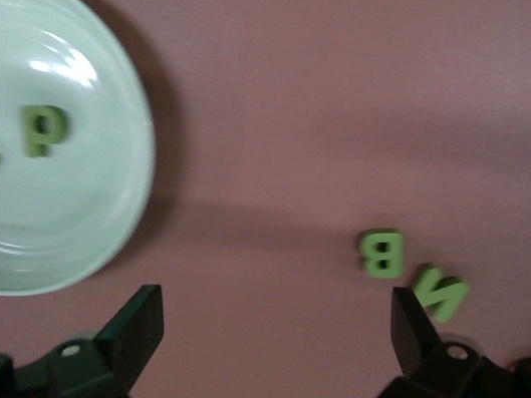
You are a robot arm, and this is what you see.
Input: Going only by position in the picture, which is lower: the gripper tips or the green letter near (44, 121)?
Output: In the picture, the gripper tips appear lower than the green letter near (44, 121).
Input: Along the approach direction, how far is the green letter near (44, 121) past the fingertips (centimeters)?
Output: Still 8.5 cm.
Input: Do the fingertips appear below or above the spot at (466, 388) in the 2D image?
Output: The fingertips appear above the spot at (466, 388) in the 2D image.
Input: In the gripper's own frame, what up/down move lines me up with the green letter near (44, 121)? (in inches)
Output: It's 3.2 in up in the gripper's frame.
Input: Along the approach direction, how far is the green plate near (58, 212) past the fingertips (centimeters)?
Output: Still 9.2 cm.
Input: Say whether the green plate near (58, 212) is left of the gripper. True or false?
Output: true
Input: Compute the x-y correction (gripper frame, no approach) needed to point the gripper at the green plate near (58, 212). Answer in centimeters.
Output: Move the gripper 15.0 cm left and 2.1 cm up.
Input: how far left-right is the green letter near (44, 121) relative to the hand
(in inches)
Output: Probably 5.9 in left.
